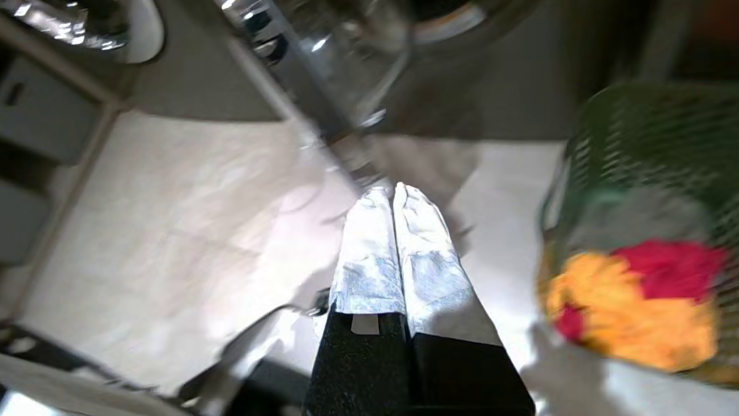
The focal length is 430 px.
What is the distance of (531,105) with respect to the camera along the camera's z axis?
82.7cm

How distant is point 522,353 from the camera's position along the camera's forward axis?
839 millimetres

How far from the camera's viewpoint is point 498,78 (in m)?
0.780

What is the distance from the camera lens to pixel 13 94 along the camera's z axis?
4.255 ft

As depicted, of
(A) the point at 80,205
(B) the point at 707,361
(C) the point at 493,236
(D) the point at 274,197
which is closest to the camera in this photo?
(B) the point at 707,361

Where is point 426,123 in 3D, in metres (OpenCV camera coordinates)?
(0.126, -0.185, 0.958)

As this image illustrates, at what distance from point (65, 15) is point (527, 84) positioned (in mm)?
1024

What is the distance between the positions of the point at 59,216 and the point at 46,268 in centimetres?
18.5

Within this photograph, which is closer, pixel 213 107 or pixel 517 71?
pixel 517 71

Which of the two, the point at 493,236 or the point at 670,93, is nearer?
the point at 670,93

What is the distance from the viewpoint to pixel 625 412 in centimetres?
75.5

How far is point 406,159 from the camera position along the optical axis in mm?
1092

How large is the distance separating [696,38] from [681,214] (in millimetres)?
336

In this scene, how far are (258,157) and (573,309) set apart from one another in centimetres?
90.4

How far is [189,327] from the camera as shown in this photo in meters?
1.088

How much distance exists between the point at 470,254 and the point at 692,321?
402mm

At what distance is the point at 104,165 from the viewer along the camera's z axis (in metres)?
1.441

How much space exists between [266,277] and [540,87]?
748 millimetres

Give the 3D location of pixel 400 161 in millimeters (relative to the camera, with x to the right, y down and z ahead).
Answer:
(78, -119, 1096)

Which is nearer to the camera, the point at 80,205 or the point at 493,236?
the point at 493,236

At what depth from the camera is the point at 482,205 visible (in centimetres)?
98.7

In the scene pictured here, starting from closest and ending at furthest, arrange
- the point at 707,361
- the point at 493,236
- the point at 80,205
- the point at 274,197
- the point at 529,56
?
1. the point at 707,361
2. the point at 529,56
3. the point at 493,236
4. the point at 274,197
5. the point at 80,205

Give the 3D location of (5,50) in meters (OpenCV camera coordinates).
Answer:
(-1.126, -0.486, 1.299)
